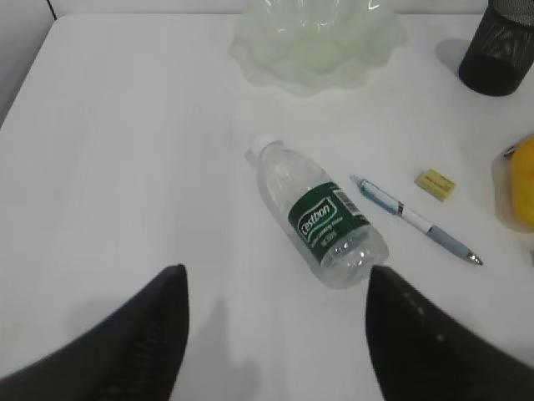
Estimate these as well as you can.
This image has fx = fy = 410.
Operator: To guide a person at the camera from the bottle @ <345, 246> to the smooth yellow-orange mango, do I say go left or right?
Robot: Right.
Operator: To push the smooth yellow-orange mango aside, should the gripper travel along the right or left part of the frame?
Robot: Right.
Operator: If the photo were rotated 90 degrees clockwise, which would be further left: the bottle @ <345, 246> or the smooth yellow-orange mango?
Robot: The bottle.
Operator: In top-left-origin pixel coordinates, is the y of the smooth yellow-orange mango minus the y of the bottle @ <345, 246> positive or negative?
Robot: Negative.
